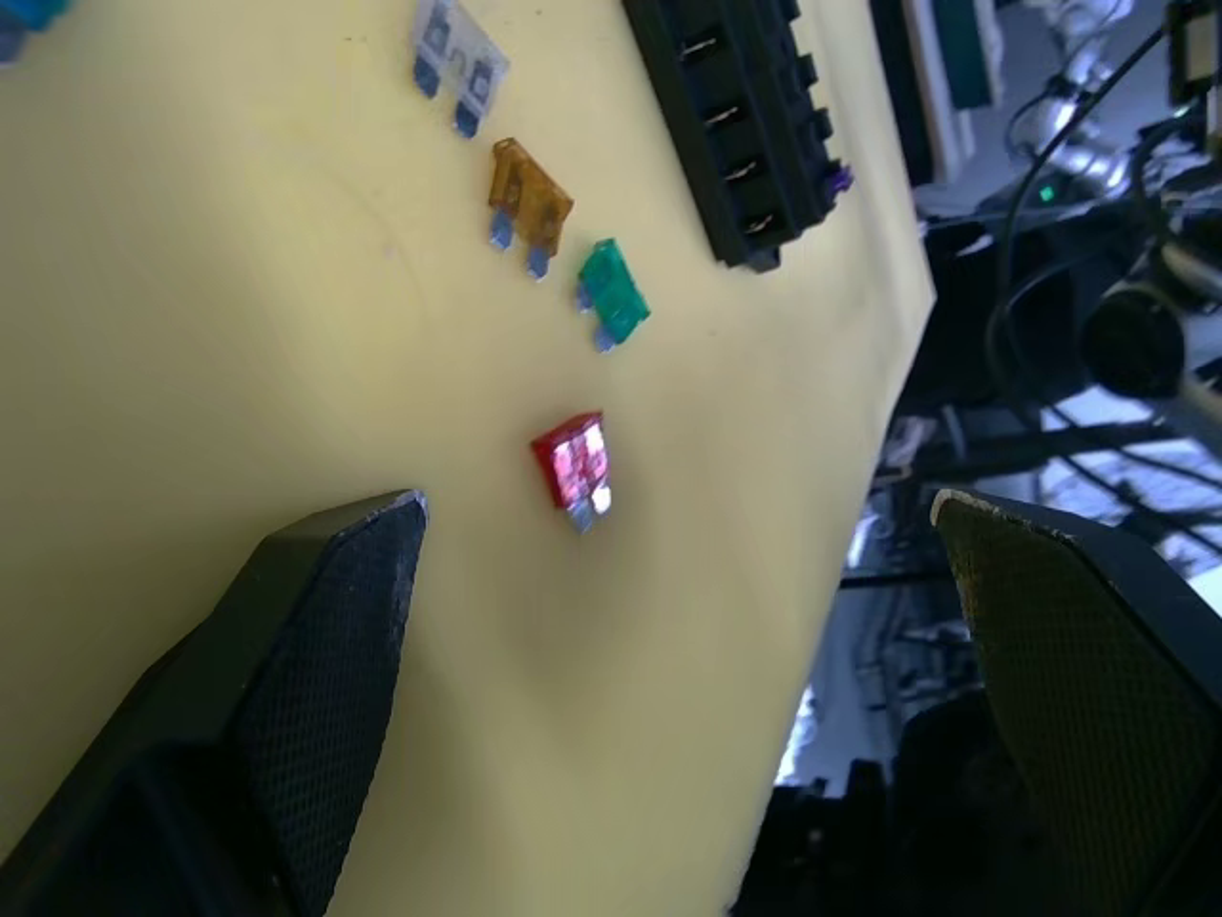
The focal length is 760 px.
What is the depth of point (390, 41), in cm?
11.4
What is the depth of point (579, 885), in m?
0.113
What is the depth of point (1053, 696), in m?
0.075
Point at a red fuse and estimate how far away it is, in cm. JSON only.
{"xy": [569, 453], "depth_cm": 12.9}
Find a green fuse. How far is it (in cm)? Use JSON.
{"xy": [608, 291], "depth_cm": 15.3}
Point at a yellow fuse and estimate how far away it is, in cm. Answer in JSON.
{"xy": [527, 201], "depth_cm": 13.4}
